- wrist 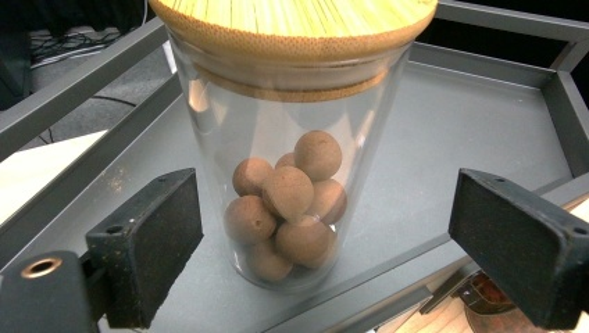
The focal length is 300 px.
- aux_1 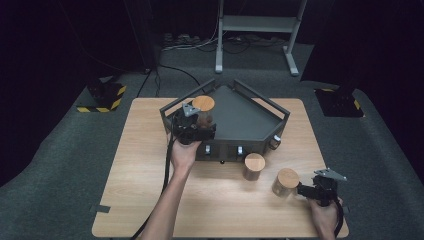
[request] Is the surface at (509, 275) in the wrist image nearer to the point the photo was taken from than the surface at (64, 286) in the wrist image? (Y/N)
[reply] N.
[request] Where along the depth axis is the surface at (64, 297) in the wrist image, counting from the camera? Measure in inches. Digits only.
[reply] 2.0
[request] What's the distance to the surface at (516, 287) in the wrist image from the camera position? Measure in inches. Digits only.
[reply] 2.9
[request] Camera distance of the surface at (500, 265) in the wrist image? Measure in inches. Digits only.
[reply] 3.1
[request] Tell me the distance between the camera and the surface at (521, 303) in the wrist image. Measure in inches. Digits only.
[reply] 2.8
